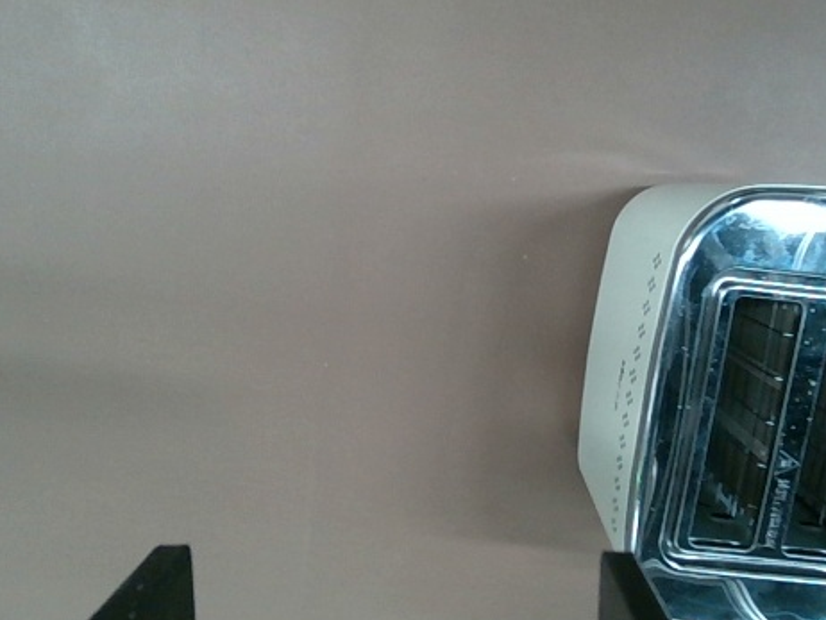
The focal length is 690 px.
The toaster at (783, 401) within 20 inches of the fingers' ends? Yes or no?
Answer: yes
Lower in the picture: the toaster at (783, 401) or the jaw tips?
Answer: the jaw tips
